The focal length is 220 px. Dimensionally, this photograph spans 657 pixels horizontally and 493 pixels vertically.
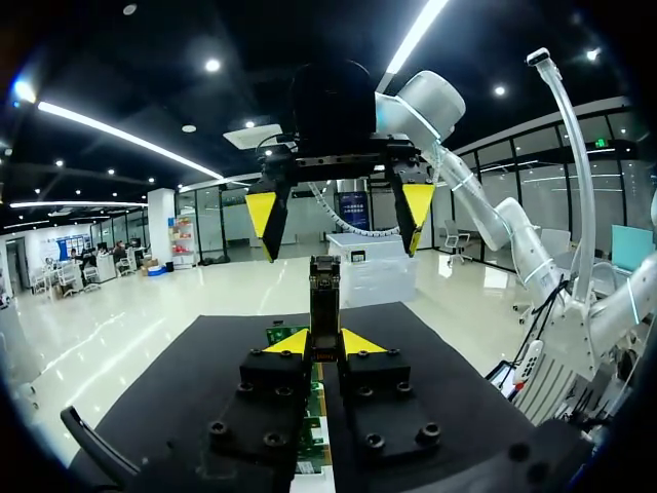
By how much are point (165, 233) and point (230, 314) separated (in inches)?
164.25

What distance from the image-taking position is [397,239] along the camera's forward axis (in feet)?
8.278

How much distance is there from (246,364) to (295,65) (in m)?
2.636

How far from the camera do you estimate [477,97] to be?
6.355 feet

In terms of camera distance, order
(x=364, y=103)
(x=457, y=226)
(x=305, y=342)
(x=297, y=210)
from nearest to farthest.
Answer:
(x=305, y=342) < (x=364, y=103) < (x=457, y=226) < (x=297, y=210)

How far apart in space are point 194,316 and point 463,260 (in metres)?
5.334

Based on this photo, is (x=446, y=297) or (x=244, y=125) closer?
(x=446, y=297)

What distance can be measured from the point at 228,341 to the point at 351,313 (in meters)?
0.367

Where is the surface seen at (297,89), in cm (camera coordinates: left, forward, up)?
(2.6, 13.5, 12.6)

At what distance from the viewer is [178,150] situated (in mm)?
3113

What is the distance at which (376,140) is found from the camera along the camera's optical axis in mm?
160

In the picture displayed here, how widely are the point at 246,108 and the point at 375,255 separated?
2.655m

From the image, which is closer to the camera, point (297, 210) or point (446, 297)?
point (446, 297)

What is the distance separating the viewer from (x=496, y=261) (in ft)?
12.426

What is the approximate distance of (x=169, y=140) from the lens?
2.621 meters

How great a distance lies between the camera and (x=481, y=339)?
58.17 inches

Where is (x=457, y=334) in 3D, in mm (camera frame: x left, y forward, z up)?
(-1185, 1665, -790)

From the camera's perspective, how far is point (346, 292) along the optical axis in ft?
7.971

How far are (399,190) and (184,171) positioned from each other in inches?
237.33

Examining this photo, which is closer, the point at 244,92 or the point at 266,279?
the point at 244,92

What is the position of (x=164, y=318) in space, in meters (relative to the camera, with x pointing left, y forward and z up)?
(2.164, 2.098, -0.897)

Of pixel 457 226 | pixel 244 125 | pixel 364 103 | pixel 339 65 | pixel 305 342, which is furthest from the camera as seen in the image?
pixel 457 226

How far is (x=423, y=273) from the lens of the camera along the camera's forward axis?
148.28 inches
